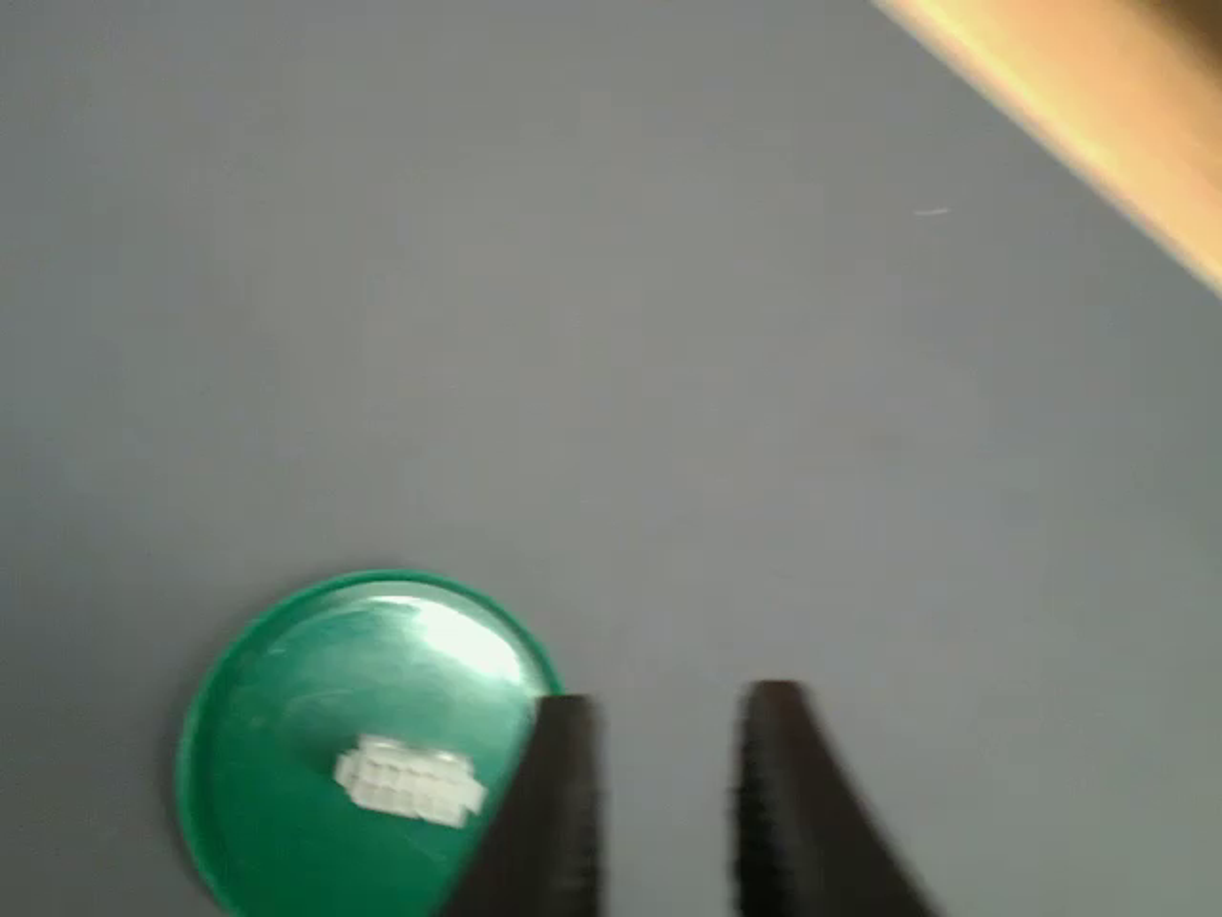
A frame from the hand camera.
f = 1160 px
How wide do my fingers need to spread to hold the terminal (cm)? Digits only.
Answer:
1.4
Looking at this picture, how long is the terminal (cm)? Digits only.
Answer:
3.3
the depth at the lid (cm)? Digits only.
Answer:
25.5
